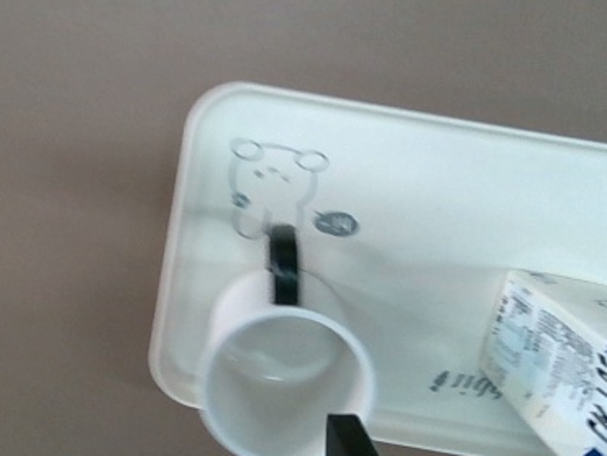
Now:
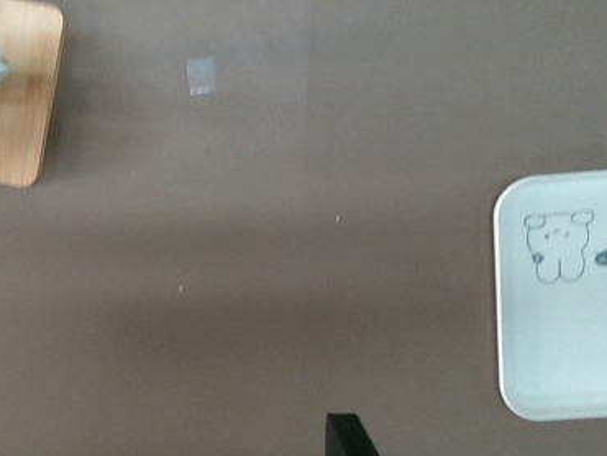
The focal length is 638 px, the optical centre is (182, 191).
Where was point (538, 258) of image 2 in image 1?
[241, 201]
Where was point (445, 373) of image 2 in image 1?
[93, 319]
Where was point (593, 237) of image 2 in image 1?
[319, 190]
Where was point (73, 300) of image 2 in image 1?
out of view
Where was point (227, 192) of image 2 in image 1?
out of view
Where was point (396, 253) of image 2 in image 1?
[57, 147]
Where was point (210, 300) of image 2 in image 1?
out of view
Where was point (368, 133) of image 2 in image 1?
out of view
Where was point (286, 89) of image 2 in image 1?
out of view
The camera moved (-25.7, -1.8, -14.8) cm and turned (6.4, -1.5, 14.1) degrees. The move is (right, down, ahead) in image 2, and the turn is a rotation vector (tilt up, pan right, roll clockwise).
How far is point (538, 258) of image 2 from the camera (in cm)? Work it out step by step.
Match in image 1: (241, 201)
Lens distortion: small
Without the rotation = (241, 201) rotated by (-6.4, 1.5, -14.1) degrees = (268, 255)
Parallax in x = 268 − 538 = -270 px
Pixels from centre = 268 − 182 = 86 px
Depth = (focal length × move right − pixels from centre × move ahead) / parallax = (638 × (-25.7) − 86 × (-14.8)) / (-270) = (-16396.6 − (-1272.8)) / (-270) = -15123.8 / (-270) = 56.0 cm
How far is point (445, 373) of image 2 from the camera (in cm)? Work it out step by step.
Match in image 1: (93, 319)
Lens distortion: small
Without the rotation = (93, 319) rotated by (-6.4, 1.5, -14.1) degrees = (151, 411)
Parallax in x = 151 − 445 = -294 px
Pixels from centre = 151 − 182 = -31 px
Depth = (focal length × move right − pixels from centre × move ahead) / parallax = (638 × (-25.7) − (-31) × (-14.8)) / (-294) = (-16396.6 − 458.8) / (-294) = -16855.4 / (-294) = 57.3 cm
